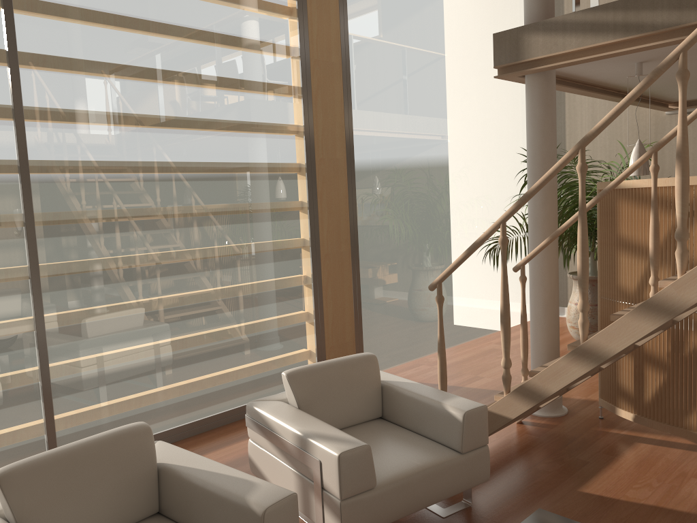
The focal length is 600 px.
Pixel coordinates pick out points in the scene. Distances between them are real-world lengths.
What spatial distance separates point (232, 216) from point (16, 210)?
1437 millimetres

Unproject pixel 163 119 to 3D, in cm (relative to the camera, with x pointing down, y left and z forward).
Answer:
(-95, 123, 403)

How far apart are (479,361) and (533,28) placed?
10.2ft

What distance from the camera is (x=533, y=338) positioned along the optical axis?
4349mm

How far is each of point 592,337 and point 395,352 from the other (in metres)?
3.12

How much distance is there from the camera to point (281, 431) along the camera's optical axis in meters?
2.86

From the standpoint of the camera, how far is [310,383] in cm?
314

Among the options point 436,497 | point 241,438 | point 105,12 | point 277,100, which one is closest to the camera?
point 436,497

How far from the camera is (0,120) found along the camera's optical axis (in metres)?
3.38

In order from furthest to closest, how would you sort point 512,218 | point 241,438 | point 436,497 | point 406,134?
1. point 512,218
2. point 406,134
3. point 241,438
4. point 436,497

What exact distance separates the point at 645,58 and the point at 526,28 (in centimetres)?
92

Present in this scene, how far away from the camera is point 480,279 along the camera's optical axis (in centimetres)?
678

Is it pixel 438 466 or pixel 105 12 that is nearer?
pixel 438 466

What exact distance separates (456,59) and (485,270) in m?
2.32

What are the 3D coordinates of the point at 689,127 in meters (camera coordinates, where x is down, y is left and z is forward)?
(-1.44, -3.66, 6.48)

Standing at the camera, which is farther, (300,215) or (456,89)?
(456,89)

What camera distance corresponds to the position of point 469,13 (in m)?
6.46

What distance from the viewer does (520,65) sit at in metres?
4.11

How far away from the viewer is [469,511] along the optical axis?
307 cm

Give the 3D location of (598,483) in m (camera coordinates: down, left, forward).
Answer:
(1.21, -1.37, 3.30)

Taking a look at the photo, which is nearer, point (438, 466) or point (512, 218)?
point (438, 466)

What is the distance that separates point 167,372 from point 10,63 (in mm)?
2105

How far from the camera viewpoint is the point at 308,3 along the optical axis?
486cm
